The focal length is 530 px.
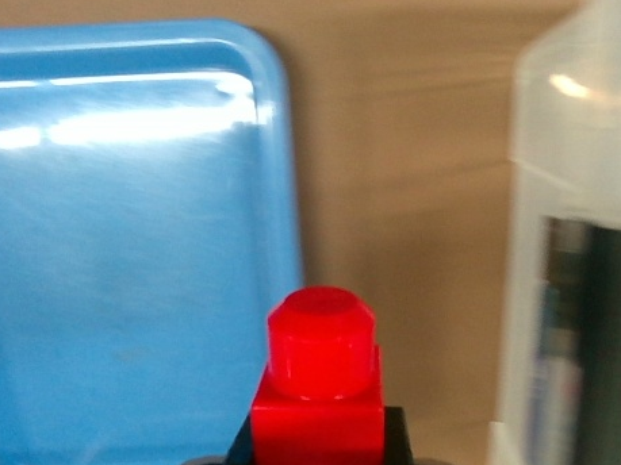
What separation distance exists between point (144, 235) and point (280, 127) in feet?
0.393

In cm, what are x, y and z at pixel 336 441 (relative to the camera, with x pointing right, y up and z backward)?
(0.6, -4.9, -12.0)

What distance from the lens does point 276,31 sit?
32.0 cm

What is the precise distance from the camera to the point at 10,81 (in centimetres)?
33.3

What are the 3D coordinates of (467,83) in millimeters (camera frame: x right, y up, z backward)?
(97, 92, -320)

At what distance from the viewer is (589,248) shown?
0.168 meters

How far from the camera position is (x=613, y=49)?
0.162 m

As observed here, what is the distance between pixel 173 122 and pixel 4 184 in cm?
11.6

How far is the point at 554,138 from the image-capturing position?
1.003ft

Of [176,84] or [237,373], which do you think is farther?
[237,373]

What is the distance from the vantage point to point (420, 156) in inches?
13.03

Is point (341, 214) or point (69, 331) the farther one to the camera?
point (69, 331)

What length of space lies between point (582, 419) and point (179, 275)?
0.851 ft

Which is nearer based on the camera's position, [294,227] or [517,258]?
[294,227]

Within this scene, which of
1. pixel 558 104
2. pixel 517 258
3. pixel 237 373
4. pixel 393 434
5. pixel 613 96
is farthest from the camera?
pixel 237 373

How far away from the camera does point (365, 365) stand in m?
0.125

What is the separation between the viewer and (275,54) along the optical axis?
0.971ft

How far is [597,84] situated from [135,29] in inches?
9.34

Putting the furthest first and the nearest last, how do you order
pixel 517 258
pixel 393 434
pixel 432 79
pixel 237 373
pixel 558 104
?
pixel 237 373 > pixel 517 258 > pixel 432 79 > pixel 558 104 > pixel 393 434

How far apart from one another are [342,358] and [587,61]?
0.444 ft

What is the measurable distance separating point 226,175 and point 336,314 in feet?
0.753

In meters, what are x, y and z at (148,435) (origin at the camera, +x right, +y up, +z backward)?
(-0.118, -0.149, -0.386)

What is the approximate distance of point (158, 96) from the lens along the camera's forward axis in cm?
33.1
